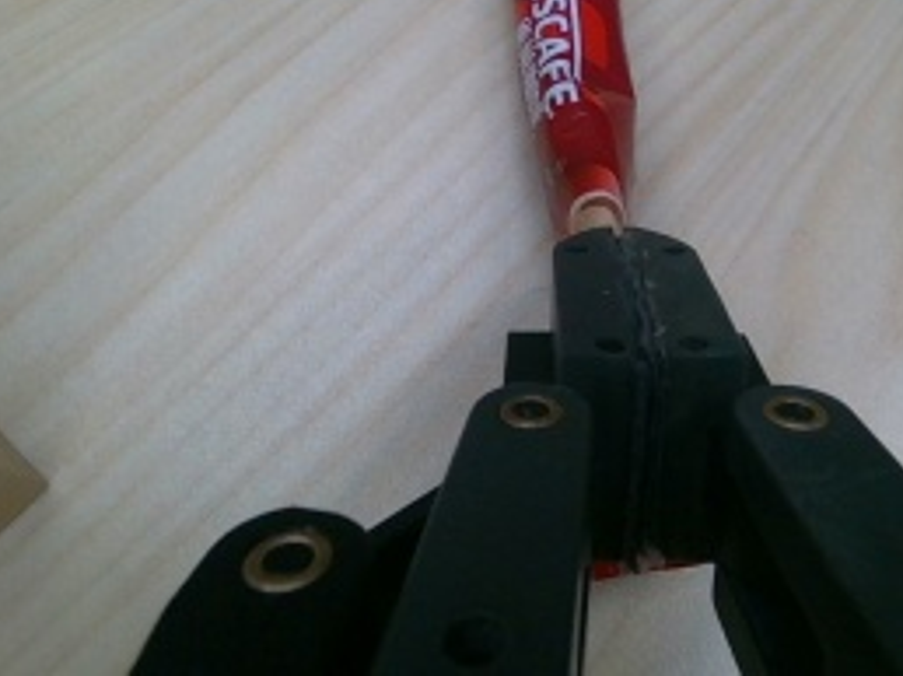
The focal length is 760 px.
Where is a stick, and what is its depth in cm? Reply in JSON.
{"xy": [568, 29], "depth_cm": 12.8}
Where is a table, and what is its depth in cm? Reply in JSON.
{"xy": [162, 99], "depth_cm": 14.6}
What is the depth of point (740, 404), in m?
0.075
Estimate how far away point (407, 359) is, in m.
0.125
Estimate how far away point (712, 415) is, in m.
0.081
